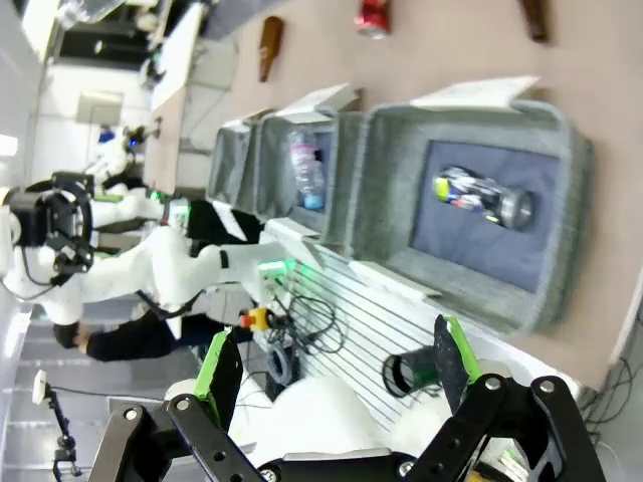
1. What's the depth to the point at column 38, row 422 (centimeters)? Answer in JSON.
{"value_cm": 220.7}
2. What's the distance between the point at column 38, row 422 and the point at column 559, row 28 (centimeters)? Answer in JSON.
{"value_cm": 383.2}
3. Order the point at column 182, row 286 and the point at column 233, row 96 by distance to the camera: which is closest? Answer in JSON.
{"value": "point at column 182, row 286"}
